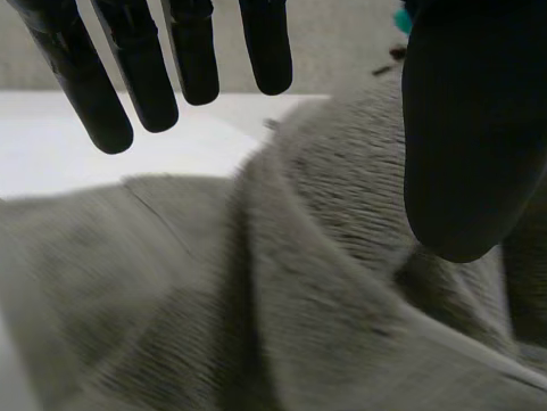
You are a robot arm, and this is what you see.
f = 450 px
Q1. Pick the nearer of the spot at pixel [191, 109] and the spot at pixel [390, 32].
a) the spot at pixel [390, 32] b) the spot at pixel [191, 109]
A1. b

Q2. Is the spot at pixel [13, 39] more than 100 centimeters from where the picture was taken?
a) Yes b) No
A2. b

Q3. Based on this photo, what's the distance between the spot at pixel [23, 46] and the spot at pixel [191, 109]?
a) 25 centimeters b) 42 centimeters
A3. a

